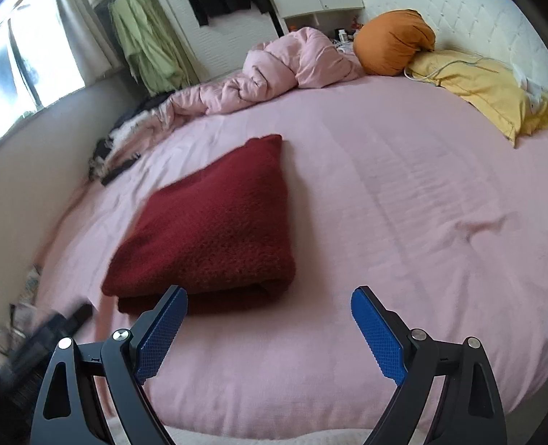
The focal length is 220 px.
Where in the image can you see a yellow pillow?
(486, 90)

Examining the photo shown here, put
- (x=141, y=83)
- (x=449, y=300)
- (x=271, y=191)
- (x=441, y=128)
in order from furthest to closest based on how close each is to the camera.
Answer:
1. (x=141, y=83)
2. (x=441, y=128)
3. (x=271, y=191)
4. (x=449, y=300)

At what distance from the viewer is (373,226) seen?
0.816 ft

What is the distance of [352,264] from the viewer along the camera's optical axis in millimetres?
227

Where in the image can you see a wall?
[19, 181]

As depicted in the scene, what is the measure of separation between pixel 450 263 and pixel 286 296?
0.610ft

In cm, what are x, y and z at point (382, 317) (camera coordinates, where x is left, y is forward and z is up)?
(-4.5, 7.8, -3.9)

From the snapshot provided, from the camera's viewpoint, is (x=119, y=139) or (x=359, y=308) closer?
(x=359, y=308)

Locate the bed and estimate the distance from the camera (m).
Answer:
(395, 188), 0.277 m

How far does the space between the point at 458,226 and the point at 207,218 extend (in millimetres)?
302

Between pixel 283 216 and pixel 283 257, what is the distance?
64 millimetres

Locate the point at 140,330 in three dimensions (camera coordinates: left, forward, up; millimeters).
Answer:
(51, 67, -42)

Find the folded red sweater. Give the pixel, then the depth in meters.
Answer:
(211, 231), 0.227 meters

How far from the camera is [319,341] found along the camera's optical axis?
0.18 m

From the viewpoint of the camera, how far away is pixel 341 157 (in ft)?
1.20

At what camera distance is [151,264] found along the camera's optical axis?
0.23 meters

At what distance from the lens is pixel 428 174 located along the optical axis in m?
0.27

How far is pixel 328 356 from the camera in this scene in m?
0.17

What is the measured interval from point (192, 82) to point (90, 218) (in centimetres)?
124.2

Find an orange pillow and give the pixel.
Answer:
(392, 40)

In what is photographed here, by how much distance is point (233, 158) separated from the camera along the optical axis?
0.37 meters

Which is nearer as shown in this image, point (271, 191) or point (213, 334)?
point (213, 334)

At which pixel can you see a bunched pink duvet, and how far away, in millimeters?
(291, 69), 705 millimeters
